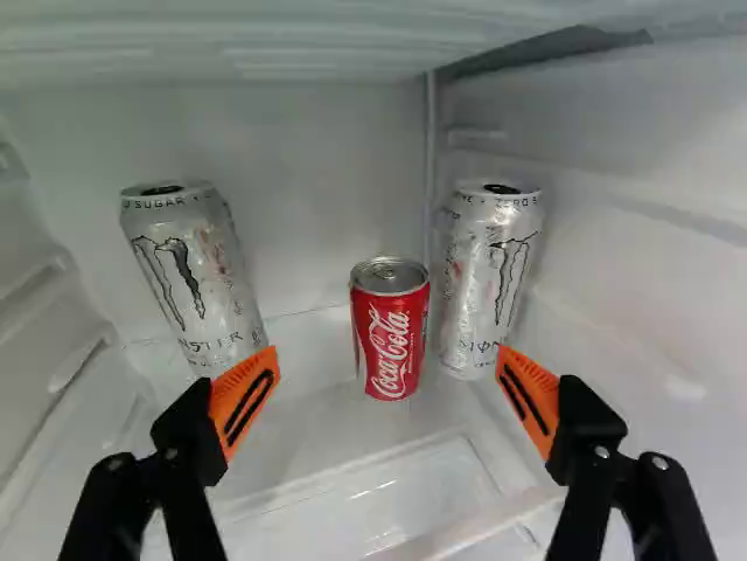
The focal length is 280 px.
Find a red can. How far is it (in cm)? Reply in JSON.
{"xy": [390, 286], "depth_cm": 18.0}
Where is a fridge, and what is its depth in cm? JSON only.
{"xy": [335, 119], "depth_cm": 26.5}
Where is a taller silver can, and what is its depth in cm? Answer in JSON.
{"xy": [177, 224], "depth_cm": 17.2}
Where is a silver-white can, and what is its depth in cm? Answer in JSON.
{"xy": [491, 219], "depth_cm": 16.5}
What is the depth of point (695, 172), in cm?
12.0
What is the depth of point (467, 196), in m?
0.172
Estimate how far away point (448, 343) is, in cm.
22.6
